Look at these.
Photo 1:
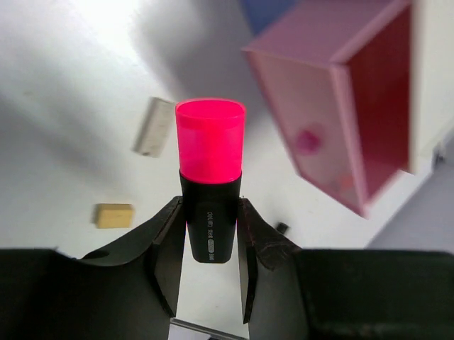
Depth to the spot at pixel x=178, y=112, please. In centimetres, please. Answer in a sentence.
The spot at pixel x=178, y=112 sits about 10.7 cm away.

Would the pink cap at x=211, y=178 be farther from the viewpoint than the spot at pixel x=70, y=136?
No

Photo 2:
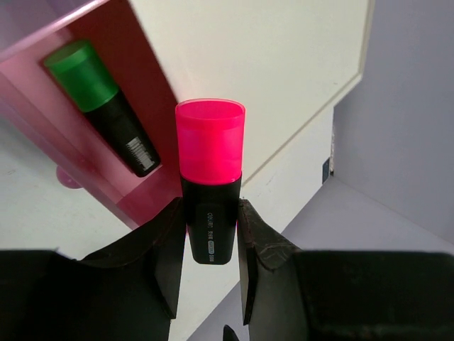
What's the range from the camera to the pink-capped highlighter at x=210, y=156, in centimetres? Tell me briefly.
Estimated at 11.0 cm.

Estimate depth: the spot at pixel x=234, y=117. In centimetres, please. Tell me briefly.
Depth: 10.4 cm.

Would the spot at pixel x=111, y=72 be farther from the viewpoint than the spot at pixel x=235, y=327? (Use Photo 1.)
No

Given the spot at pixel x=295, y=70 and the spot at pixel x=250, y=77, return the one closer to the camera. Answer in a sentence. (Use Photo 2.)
I'd say the spot at pixel x=250, y=77.

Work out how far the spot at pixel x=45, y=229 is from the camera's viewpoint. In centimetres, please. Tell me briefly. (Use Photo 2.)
29.4 cm or so.

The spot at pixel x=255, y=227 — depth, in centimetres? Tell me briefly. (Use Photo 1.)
Roughly 9.9 cm from the viewpoint.

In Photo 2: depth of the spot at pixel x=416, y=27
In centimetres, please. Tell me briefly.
Close to 42.2 cm.

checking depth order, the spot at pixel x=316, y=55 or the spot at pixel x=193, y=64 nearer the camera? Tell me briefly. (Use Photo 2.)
The spot at pixel x=193, y=64.

